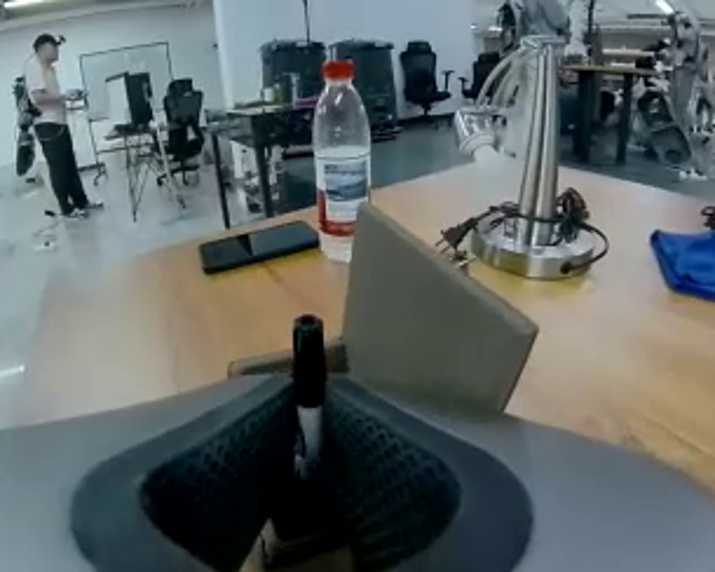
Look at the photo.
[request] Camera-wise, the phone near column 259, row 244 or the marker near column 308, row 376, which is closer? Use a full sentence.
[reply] Weighing the phone near column 259, row 244 against the marker near column 308, row 376 for camera distance, the nearer is the marker.
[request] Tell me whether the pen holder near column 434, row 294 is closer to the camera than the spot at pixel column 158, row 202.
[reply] yes
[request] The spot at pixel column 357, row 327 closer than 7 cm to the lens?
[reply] no
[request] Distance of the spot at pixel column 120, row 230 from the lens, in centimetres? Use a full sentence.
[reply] The spot at pixel column 120, row 230 sits 256.8 cm from the camera.
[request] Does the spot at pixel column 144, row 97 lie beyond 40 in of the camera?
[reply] yes
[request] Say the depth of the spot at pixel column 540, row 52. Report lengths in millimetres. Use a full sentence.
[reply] The spot at pixel column 540, row 52 appears at a camera distance of 303 mm.
